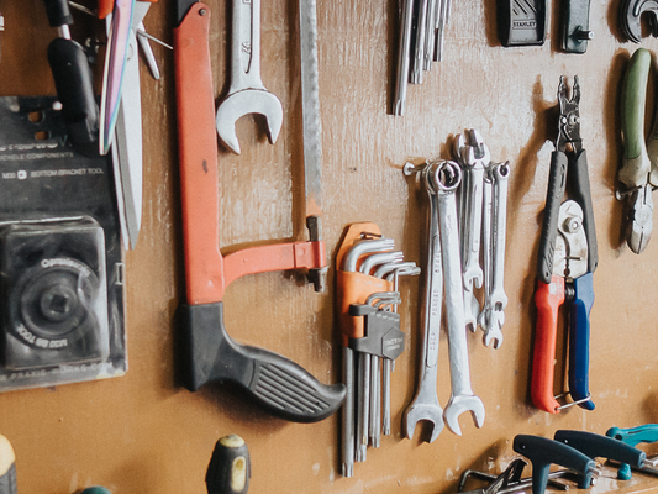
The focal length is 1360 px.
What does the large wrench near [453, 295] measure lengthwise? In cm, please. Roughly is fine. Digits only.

19

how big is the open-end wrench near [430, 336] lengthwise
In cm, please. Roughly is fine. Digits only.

18

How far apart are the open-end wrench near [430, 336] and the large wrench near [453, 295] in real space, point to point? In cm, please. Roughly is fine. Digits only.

3

